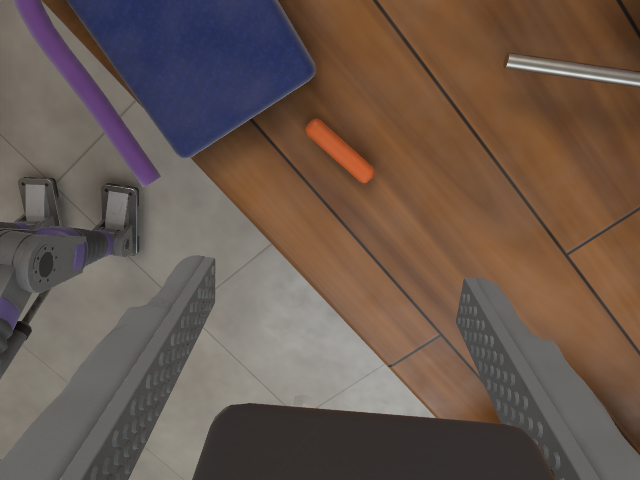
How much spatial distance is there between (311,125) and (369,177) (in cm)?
5.7

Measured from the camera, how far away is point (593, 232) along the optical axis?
39.2 cm

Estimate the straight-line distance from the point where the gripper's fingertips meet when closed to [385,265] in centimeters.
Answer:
25.2

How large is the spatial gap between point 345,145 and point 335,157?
11 millimetres

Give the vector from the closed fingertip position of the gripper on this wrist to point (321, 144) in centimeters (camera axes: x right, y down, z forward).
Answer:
(-0.5, -8.6, 20.0)

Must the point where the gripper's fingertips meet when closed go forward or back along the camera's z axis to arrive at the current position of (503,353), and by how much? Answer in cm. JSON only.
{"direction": "back", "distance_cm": 4.3}

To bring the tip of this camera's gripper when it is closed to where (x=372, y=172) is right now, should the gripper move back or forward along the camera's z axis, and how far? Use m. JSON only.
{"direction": "forward", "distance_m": 0.206}

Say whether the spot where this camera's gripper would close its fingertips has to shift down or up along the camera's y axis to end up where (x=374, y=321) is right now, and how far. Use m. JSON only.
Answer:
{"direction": "down", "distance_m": 0.054}

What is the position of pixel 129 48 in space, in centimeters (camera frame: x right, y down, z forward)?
(-12.8, -12.9, 34.0)

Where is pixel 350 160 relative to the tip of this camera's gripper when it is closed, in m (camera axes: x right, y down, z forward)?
(0.017, -0.075, 0.202)

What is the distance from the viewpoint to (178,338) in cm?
12.6

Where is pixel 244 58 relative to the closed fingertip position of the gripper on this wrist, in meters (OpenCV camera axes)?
(-0.056, -0.138, 0.169)

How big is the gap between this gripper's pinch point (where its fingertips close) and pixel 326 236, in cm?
24.3

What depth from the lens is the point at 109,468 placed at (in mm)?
87

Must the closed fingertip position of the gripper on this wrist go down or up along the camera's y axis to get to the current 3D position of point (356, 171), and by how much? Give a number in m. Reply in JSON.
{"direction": "up", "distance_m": 0.067}

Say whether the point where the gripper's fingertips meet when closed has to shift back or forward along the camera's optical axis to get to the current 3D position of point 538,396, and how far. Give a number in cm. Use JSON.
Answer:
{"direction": "back", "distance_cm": 6.1}

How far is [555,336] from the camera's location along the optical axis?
16.90 inches

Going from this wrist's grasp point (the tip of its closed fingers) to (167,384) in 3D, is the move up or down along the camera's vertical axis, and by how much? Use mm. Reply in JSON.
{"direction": "down", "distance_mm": 18}

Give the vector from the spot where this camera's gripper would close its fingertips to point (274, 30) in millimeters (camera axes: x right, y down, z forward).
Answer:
(-35, -153, 161)
